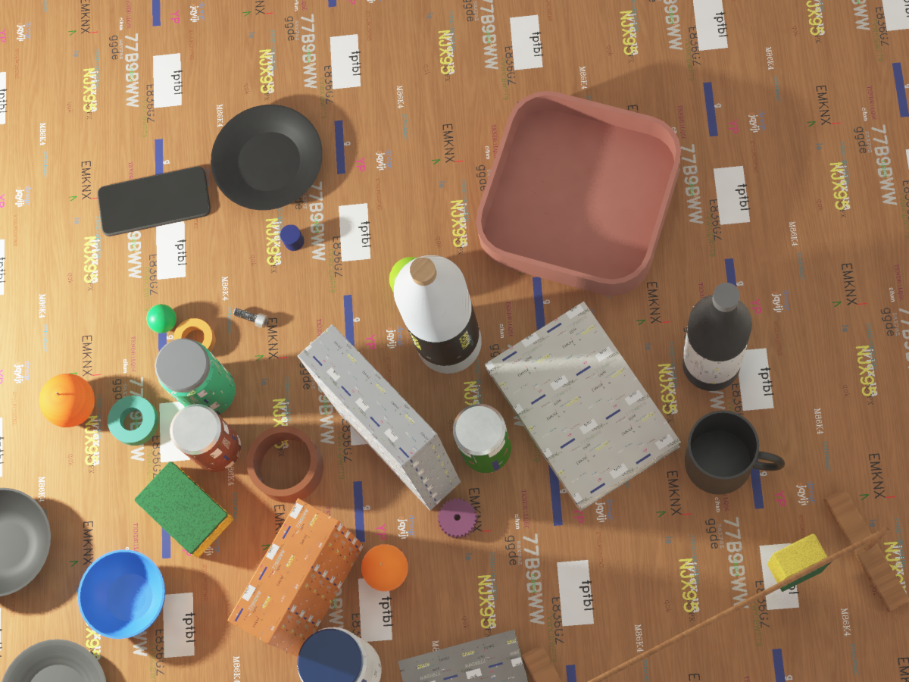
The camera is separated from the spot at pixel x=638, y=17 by 2.27 m.
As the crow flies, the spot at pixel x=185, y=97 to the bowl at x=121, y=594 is 0.71 m.
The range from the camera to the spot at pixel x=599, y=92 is 2.24 m.
